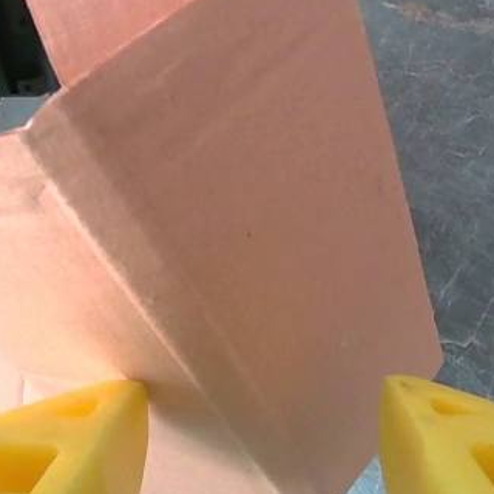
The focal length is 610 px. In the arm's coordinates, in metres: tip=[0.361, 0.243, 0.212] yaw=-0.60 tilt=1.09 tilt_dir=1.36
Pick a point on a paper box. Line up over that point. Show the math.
Paper box: pixel (223, 165)
Where the gripper would land: (263, 404)
Offset right in the picture ≈ 0.013 m (measured parallel to the ground, though from here the point appears left of the landing spot)
Offset up in the picture ≈ 0.025 m
Picture right, in the arm's axes = (cos(yaw), sin(yaw)) = (cos(-0.60), sin(-0.60)) = (0.825, -0.565)
Picture up, in the arm's axes = (-sin(yaw), cos(yaw)) = (0.565, 0.825)
Move = offset right × picture right + offset up × picture up = 0.013 × (0.825, -0.565) + 0.025 × (0.565, 0.825) = (0.025, 0.013) m
New position = tip + move = (0.361, 0.243) + (0.025, 0.013) = (0.386, 0.256) m
Length of the move = √(0.025² + 0.013²) = 0.028 m
Already lined up (within 0.02 m)? 0.028 ≥ 0.02, so no
